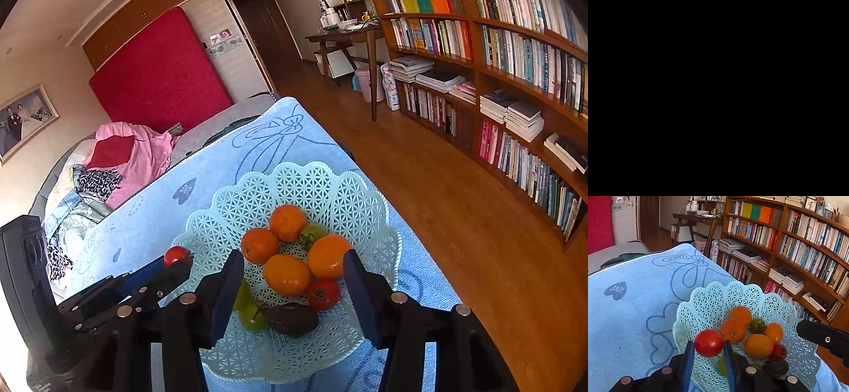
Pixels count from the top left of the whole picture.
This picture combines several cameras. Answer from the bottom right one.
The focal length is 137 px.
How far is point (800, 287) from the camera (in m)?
1.121
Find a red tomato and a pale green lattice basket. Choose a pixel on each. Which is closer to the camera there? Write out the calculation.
Red tomato: pixel (708, 343), depth: about 11.6 cm
Pale green lattice basket: pixel (710, 307), depth: about 22.9 cm
Compare the depths: 11.6 < 22.9
Closer: red tomato
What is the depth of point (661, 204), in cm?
363.8
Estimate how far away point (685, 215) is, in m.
1.782
